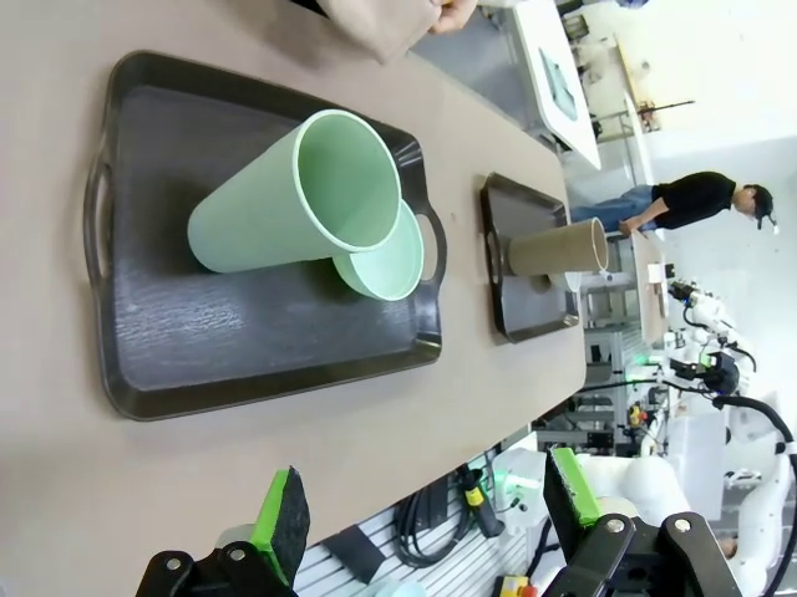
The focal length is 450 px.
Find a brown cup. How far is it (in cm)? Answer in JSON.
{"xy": [577, 248], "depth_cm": 67.2}
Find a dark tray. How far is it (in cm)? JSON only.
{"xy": [194, 341], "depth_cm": 33.5}
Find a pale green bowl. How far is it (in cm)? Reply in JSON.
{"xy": [386, 273], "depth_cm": 46.1}
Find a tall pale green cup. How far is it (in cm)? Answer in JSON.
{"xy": [297, 224], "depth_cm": 24.1}
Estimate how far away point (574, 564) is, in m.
0.075
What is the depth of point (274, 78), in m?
0.417
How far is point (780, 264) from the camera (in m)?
3.286
